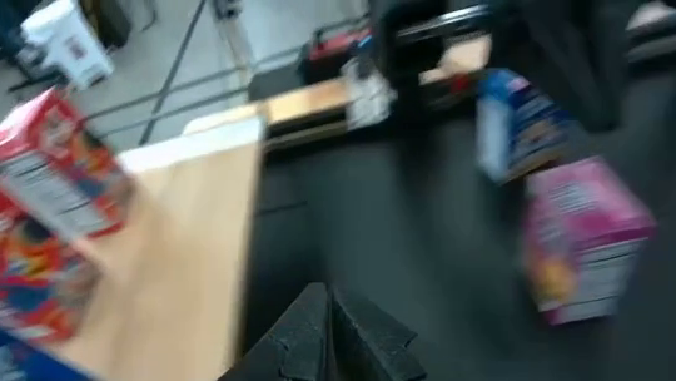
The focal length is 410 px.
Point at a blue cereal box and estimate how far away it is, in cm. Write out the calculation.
Location: (522, 123)
Opposite edges: (477, 125), (568, 125)
Size in pixels = 568 - 477 = 91 px
Physical size ~ 9.1 cm
Depth = focal length * physical size / size in pixels = 410 * 9.1 / 91 = 41.0 cm
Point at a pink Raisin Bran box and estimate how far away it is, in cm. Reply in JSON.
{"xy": [590, 224], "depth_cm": 26.6}
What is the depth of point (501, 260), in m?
0.402
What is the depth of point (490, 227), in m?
0.429
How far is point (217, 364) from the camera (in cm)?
26.4
